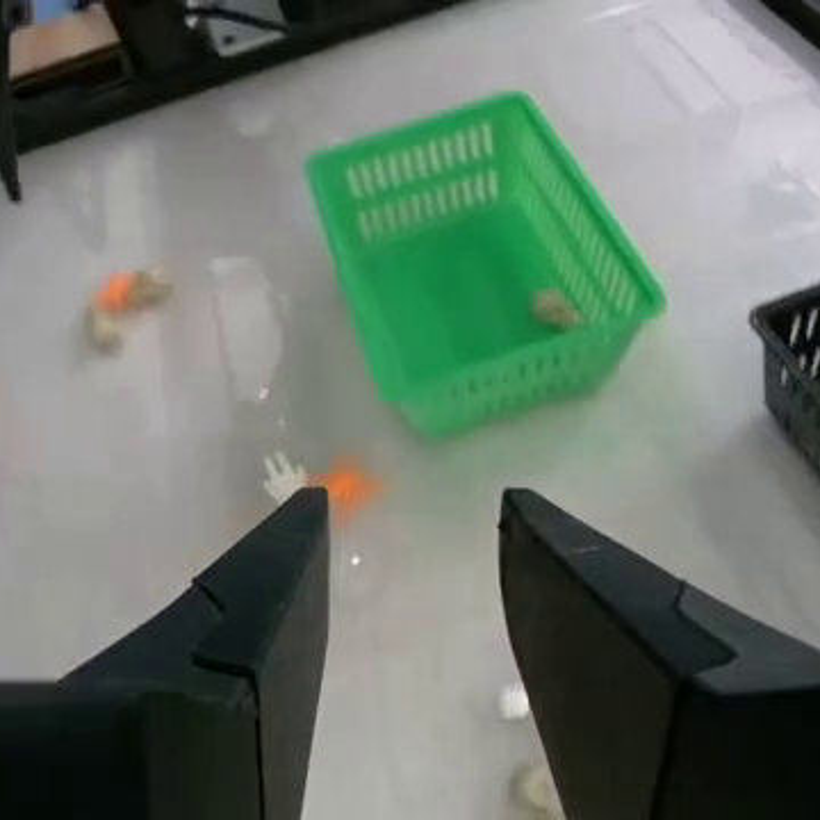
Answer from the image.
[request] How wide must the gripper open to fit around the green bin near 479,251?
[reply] I'd estimate 116 millimetres.
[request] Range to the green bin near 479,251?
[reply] It's 381 millimetres away.
